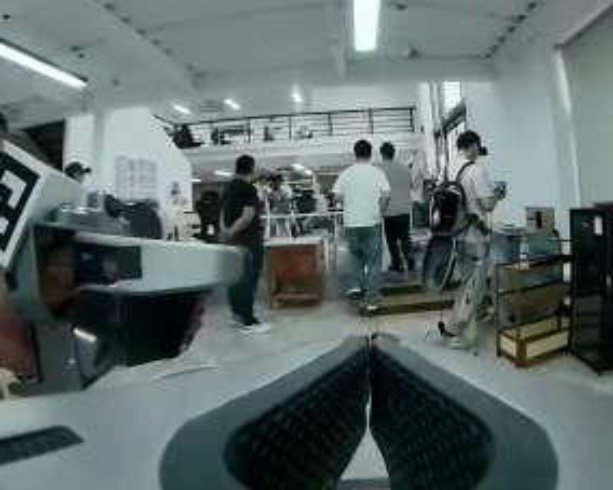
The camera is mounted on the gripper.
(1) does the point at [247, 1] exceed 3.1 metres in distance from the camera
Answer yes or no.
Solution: No.
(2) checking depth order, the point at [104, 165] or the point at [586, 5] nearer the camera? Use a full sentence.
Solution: Of the two, the point at [104, 165] and the point at [586, 5], the one nearest the camera is the point at [586, 5].
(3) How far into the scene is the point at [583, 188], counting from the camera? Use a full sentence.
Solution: Along the camera's viewing axis, the point at [583, 188] is 2.24 metres out.
